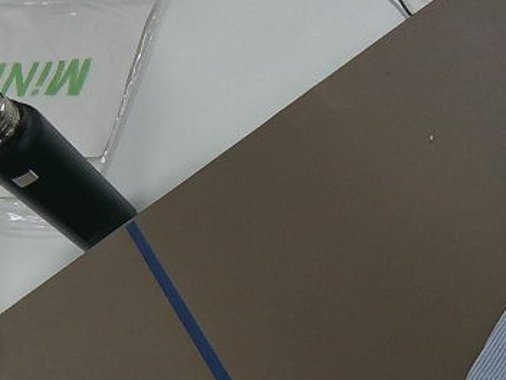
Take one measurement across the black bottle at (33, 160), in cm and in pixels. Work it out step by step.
Actual span ≈ 6.7 cm
Edges: (6, 188), (60, 134)
Apparent span = √((60 - 6)² + (188 - 134)²) = 76 px
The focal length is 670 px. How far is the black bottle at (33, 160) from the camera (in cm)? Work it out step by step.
Distance = focal length × actual span / apparent span = 670 × 6.7 / 76 = 59.1 cm
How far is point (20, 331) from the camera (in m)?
0.58
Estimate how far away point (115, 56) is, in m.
0.87
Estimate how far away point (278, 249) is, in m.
0.55
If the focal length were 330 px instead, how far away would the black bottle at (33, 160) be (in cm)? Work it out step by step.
Distance = focal length × actual span / apparent span = 330 × 6.7 / 76 = 29.1 cm
